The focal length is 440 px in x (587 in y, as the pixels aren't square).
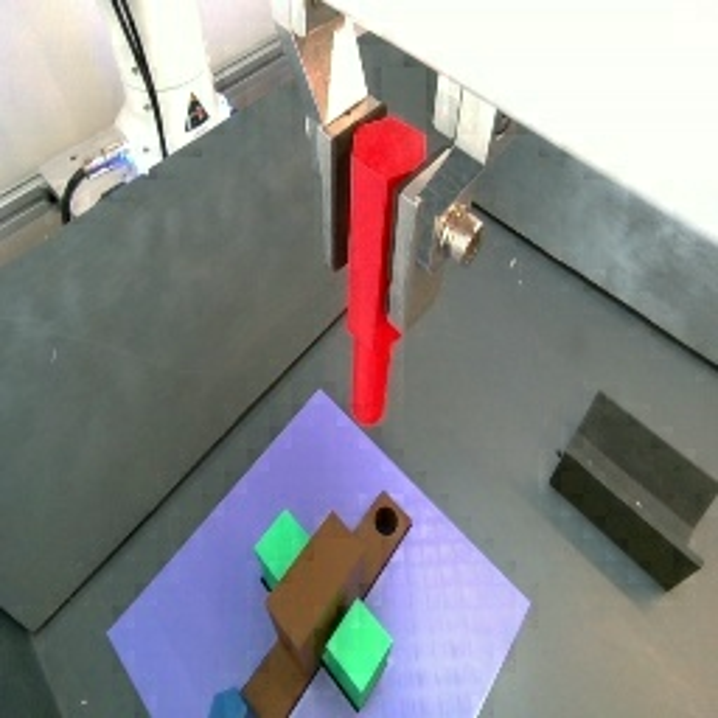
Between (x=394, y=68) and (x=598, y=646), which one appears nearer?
(x=598, y=646)

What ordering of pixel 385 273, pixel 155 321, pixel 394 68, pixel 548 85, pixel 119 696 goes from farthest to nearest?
pixel 394 68 → pixel 155 321 → pixel 119 696 → pixel 385 273 → pixel 548 85

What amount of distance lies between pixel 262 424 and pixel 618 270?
0.465 m

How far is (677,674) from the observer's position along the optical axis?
0.361 meters

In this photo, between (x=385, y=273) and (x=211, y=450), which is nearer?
(x=385, y=273)

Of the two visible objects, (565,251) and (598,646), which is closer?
(598,646)

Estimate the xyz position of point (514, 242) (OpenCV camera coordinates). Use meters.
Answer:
(0.231, -0.126, 0.616)

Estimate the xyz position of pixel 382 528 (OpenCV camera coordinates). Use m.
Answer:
(0.028, 0.107, 0.376)

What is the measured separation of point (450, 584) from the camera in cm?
34.3

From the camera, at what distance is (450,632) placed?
0.327 m

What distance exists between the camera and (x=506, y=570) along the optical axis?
1.316ft

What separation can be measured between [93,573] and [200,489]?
4.21 inches

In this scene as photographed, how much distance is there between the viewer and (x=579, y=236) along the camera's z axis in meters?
0.577

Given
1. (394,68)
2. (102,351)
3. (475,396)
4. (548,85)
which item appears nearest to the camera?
(548,85)

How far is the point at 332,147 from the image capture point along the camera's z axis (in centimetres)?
12.9

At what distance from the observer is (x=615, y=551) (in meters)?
0.409

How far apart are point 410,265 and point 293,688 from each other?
0.265 meters

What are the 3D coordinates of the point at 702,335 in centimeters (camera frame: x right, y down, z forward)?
(41.3, -2.4, 51.1)

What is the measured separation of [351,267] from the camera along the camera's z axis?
5.83 inches

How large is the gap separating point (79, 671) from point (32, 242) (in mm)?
542

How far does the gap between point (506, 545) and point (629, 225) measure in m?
0.355

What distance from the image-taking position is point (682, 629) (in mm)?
377

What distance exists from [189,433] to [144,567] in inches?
3.99
